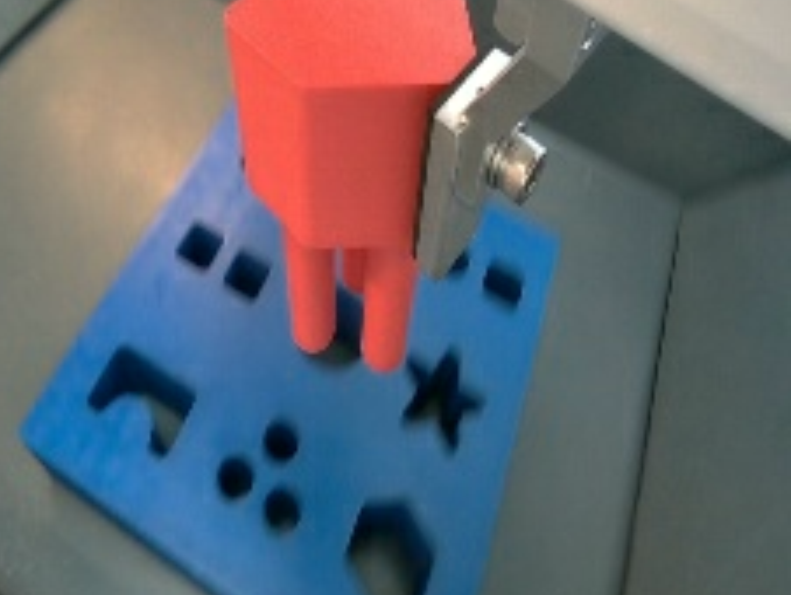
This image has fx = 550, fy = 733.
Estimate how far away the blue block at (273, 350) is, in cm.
28.2
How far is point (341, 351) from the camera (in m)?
0.355
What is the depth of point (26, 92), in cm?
43.7
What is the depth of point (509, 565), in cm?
30.9
